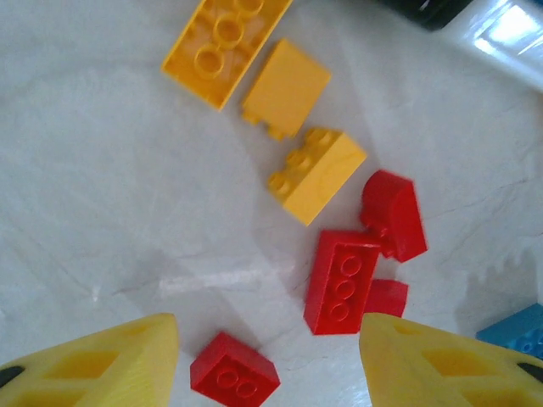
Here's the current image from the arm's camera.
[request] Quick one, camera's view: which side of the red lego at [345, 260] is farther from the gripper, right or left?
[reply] Right
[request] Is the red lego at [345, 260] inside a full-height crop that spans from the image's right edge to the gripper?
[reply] Yes
